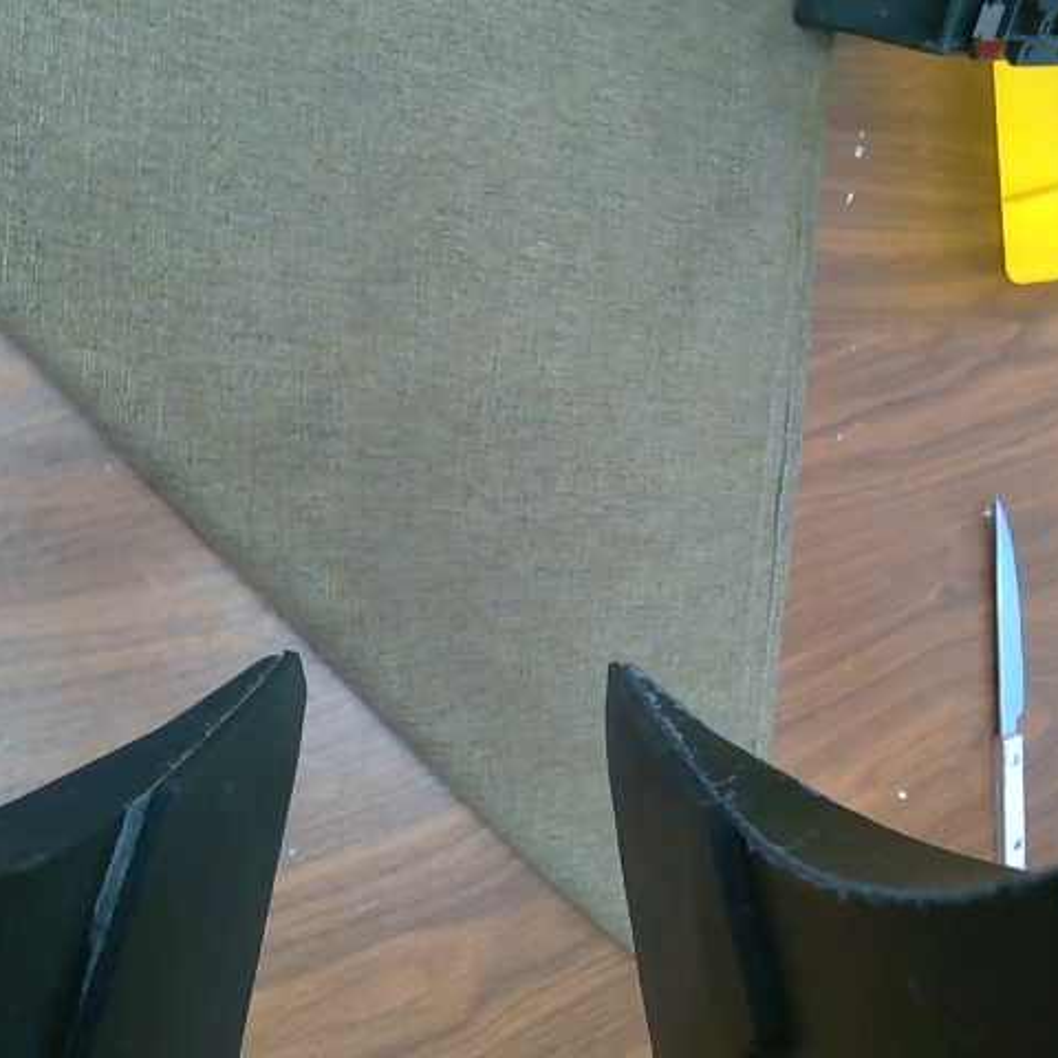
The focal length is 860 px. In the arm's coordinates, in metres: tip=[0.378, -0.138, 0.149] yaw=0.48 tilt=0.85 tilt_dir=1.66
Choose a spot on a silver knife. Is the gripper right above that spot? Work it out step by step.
Silver knife: at (1006, 571)
Where the gripper would land: (296, 584)
Gap right in the picture: about 0.345 m
Gap up in the picture: about -0.013 m
Picture right, in the arm's axes = (cos(yaw), sin(yaw)) = (cos(0.48), sin(0.48)) = (0.887, 0.462)
Picture up, in the arm's axes = (-sin(yaw), cos(yaw)) = (-0.462, 0.887)
Move = gap right * picture right + gap up * picture up = 0.345 * (0.887, 0.462) + (-0.013) * (-0.462, 0.887) = (0.312, 0.148) m
Target = tip + move = (0.378, -0.138) + (0.312, 0.148) = (0.690, 0.010) m
Distance to move = sqrt(0.312^2 + 0.148^2) = 0.345 m
Lined up (within 0.02 m)? 0.345 >= 0.02, so no
